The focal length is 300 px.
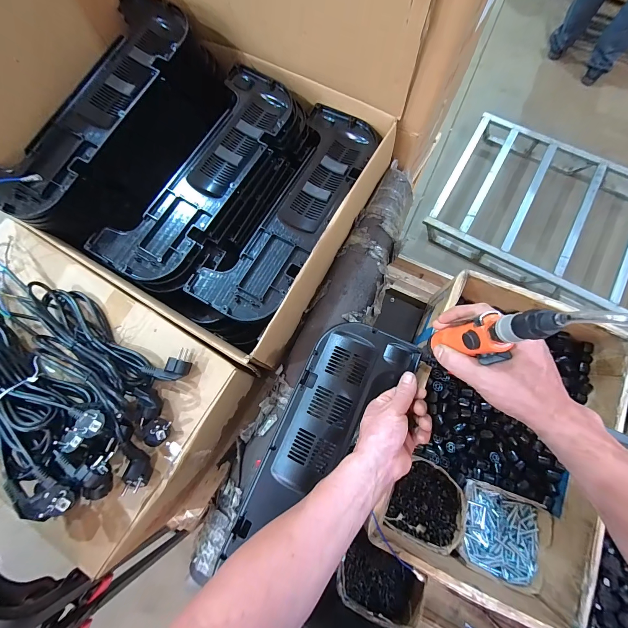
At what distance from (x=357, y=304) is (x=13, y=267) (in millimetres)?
629

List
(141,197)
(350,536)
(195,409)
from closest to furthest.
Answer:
1. (350,536)
2. (195,409)
3. (141,197)

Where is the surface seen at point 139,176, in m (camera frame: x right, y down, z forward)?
(-0.369, -0.292, 0.629)

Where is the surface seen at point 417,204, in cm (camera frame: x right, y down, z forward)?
(55.4, -59.1, 159.4)

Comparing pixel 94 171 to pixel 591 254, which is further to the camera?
pixel 591 254

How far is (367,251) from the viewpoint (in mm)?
597

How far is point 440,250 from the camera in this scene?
150.6 cm

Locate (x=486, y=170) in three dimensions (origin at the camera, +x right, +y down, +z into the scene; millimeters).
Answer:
(961, -801, 1653)

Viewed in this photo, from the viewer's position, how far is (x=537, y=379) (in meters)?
0.289

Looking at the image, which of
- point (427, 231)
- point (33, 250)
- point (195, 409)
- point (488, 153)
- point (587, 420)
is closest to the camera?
point (587, 420)

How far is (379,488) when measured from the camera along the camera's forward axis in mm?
369

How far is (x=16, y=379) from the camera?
1.503 ft

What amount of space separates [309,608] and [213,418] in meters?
0.273

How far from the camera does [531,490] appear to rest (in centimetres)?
58.2

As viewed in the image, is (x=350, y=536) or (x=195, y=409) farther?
(x=195, y=409)

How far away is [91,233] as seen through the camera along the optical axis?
53.3cm

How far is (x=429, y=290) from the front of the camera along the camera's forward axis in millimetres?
806

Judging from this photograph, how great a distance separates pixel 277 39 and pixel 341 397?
69.1 cm

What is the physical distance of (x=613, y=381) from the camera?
558mm

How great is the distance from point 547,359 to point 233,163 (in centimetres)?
59.2

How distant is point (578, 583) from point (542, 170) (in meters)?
1.748

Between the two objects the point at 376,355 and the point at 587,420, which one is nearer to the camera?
the point at 587,420

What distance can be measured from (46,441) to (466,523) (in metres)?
0.723
